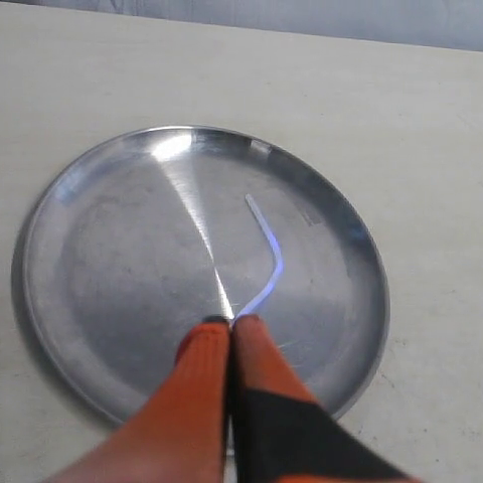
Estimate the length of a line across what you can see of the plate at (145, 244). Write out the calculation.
Physical span ~ 26.8 cm
Edge pixels: (13, 278), (381, 268)
Apparent span = sqrt((381 - 13)**2 + (278 - 268)**2) = 368 px
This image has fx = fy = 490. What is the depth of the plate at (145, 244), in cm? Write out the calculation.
Depth = focal length * physical span / apparent span = 490 * 26.8 / 368 = 35.7 cm
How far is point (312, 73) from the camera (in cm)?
55.8
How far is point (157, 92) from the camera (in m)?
0.48
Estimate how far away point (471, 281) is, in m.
0.42
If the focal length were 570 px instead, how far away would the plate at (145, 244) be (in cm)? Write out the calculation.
Depth = focal length * physical span / apparent span = 570 * 26.8 / 368 = 41.5 cm
